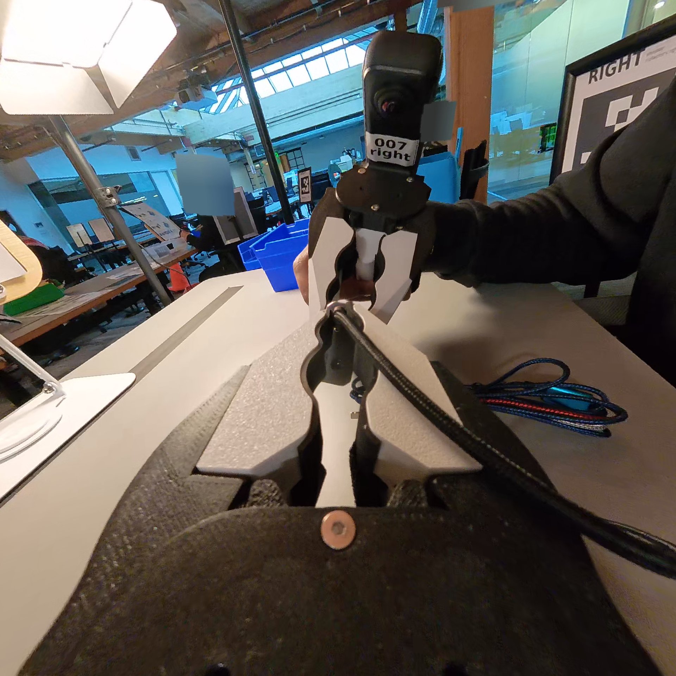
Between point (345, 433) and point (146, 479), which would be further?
point (345, 433)

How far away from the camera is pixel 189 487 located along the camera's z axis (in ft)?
0.199

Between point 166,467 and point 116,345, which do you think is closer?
point 166,467

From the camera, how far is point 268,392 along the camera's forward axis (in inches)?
3.31

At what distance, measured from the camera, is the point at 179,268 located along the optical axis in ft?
13.581

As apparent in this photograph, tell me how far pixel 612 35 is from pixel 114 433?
3.975 m

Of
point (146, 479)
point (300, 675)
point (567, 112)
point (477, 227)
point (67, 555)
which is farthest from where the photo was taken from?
point (567, 112)

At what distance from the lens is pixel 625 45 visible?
0.477m

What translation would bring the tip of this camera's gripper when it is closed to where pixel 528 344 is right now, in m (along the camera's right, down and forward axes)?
(0.192, 0.022, 0.132)

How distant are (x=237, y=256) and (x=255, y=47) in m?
4.851

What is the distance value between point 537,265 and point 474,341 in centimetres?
13.0

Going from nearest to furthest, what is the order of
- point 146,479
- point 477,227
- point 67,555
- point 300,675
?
point 300,675, point 146,479, point 67,555, point 477,227

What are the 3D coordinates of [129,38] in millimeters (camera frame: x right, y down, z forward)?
(-358, -515, 487)

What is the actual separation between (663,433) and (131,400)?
515 mm

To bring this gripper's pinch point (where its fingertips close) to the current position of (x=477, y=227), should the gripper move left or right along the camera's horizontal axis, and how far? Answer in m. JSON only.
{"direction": "right", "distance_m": 0.152}

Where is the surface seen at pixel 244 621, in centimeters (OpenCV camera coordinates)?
(-1.3, 4.1, 4.1)

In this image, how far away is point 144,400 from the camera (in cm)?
36.1

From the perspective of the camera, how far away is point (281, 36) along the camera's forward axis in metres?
4.591

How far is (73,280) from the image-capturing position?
10.620 ft

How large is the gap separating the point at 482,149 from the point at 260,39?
18.529ft

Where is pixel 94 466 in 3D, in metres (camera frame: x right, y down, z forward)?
(-0.240, 0.127, 0.280)

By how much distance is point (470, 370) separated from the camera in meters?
0.272

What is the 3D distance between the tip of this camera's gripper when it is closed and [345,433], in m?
0.134

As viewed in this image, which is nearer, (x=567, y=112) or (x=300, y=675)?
(x=300, y=675)

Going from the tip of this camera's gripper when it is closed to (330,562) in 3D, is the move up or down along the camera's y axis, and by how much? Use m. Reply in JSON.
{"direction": "down", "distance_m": 0.052}

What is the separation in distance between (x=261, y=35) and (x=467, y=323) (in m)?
6.642

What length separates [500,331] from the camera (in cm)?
31.4
